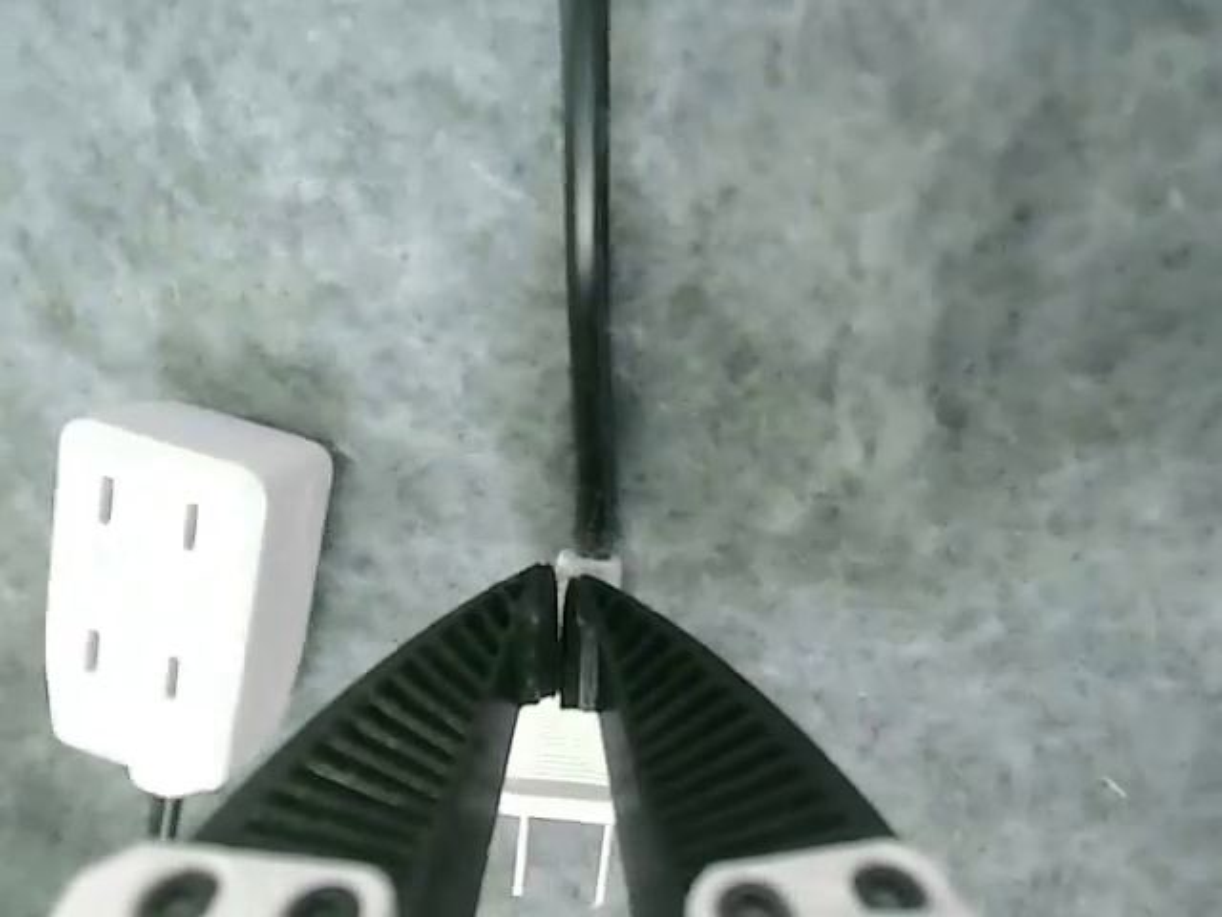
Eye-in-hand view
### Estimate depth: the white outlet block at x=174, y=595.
11.1 centimetres

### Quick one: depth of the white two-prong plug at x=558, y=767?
12.6 centimetres

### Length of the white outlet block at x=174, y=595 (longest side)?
5.8 centimetres

